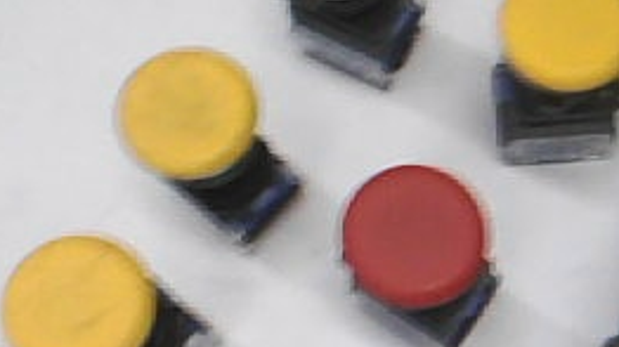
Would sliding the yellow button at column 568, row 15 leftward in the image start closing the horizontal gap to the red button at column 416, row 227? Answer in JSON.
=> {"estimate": "yes"}
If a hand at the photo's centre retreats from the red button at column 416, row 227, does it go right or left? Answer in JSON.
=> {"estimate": "left"}
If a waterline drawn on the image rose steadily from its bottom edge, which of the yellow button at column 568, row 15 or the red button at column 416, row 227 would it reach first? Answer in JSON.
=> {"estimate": "the red button"}
